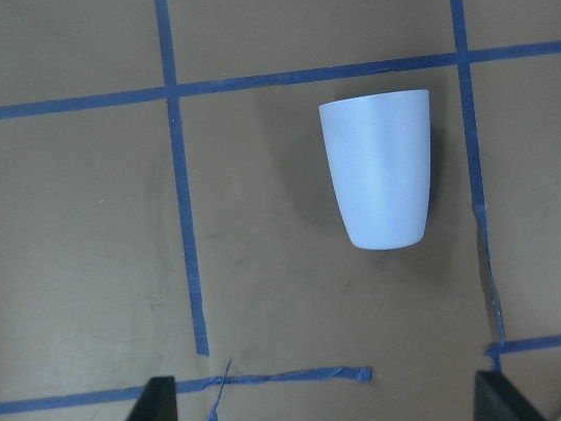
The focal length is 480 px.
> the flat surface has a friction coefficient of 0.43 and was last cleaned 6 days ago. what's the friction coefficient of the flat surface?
the flat surface's friction coefficient is 0.43.
> Length of the straight line joining the spot at pixel (8, 287) and the spot at pixel (39, 302)? Report lengths in m. Roughly is fine.
About 0.03 m.
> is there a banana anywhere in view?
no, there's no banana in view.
> Along the viewing direction, how far away is the spot at pixel (61, 240)? Report lengths in m. Roughly is fine.
About 0.39 m.
> For this image, is the spot at pixel (385, 194) less than 0.2 m away from the camera? (yes/no)
No.
> The cup located at (377, 168): more than 0.1 m from the lens or not? (yes/no)
Yes.
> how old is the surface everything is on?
can't tell from a photo
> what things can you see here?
there's a blue cup-shaped object, some dark blue lines on the surface, and dark gripper tips at the bottom edge.
